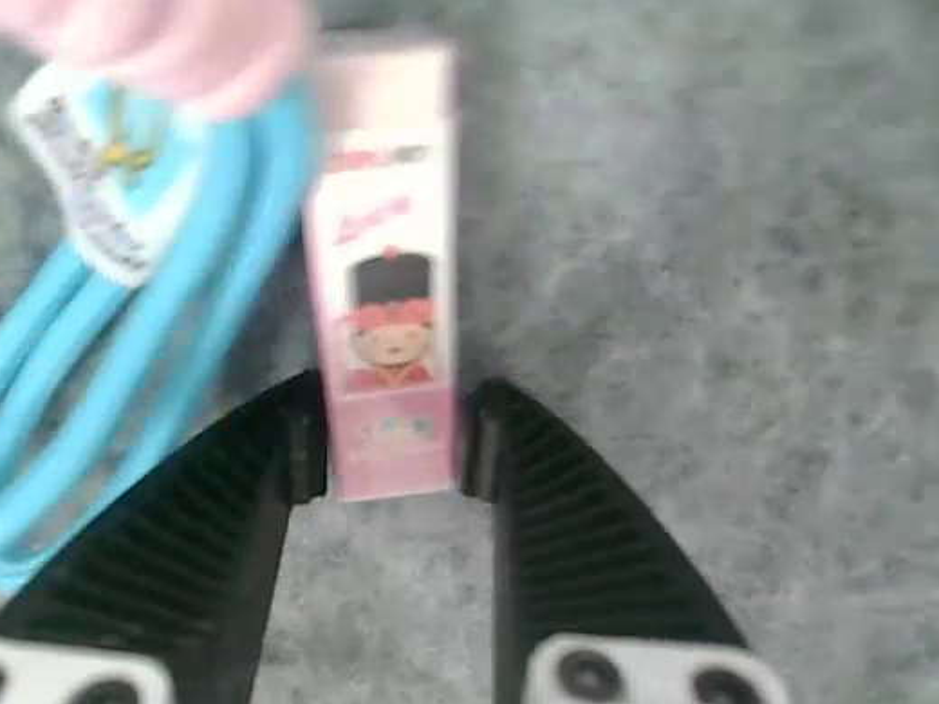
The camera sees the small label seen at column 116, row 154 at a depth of 102 mm.
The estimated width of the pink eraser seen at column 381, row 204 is 19 mm.
